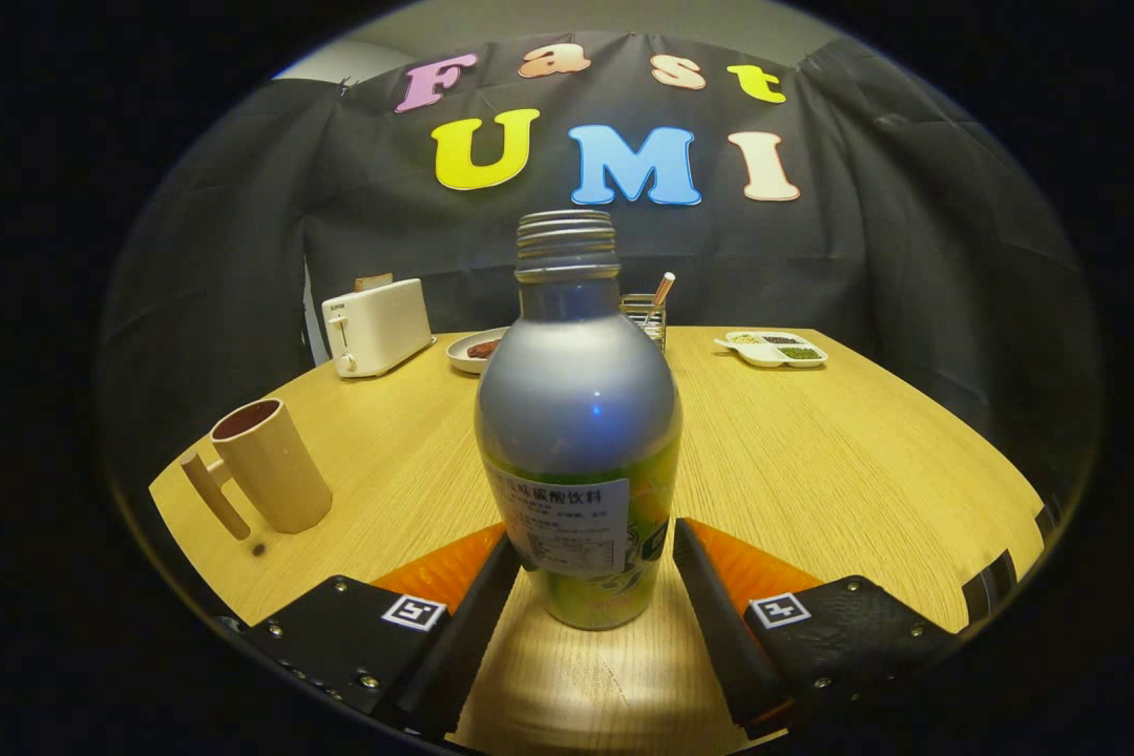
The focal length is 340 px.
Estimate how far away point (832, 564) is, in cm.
14.4
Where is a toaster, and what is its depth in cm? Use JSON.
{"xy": [376, 326], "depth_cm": 49.0}
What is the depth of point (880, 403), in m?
0.316
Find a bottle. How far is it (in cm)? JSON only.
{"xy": [581, 420], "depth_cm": 8.3}
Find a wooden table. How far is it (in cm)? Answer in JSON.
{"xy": [845, 462], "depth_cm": 23.2}
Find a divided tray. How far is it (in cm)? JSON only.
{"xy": [774, 349], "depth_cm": 47.7}
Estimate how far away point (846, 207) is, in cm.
58.8
